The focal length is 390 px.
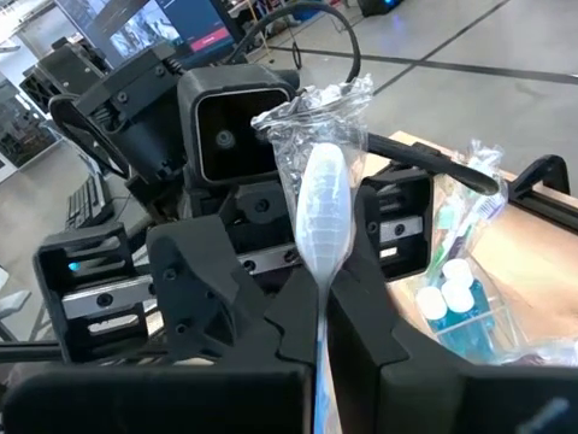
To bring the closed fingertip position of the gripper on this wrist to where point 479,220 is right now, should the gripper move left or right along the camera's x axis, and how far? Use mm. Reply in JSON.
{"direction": "right", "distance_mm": 149}

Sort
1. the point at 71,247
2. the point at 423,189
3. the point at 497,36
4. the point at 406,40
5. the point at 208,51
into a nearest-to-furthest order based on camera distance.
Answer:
the point at 71,247, the point at 423,189, the point at 208,51, the point at 497,36, the point at 406,40

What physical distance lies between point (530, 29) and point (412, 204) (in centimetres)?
335.1

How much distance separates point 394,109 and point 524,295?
2.740 meters

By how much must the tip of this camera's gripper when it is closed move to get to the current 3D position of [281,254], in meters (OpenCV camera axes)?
(-0.013, -0.001, 0.072)

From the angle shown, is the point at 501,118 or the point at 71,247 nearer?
the point at 71,247

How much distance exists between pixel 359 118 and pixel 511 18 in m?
3.738

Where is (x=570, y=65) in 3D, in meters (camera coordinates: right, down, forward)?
(1.607, -0.864, 2.238)

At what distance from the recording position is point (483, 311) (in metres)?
0.356

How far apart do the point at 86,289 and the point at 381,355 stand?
0.143m

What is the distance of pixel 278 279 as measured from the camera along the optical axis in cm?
18.7

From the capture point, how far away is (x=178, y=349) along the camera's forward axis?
15.9cm

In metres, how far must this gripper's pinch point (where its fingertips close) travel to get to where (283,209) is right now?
0.079

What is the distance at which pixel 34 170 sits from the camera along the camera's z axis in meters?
5.073

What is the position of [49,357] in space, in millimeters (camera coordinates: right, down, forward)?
(-327, 192, 524)

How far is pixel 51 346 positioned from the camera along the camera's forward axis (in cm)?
52.2

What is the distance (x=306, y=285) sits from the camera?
3.67 inches

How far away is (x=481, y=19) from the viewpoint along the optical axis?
331.6 cm

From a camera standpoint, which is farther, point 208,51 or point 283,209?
point 208,51

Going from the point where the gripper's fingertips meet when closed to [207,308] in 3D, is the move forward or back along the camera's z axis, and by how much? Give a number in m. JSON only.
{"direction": "forward", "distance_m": 0.047}

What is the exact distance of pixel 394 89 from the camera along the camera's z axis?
319.3 centimetres

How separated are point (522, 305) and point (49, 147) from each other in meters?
6.008

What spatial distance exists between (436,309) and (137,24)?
0.993m

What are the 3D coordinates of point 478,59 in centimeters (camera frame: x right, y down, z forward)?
(137.4, -114.0, 283.6)

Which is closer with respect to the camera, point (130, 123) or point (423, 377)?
point (423, 377)

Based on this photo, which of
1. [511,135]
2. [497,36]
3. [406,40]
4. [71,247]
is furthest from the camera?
[406,40]

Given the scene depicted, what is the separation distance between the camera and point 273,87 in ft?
0.573
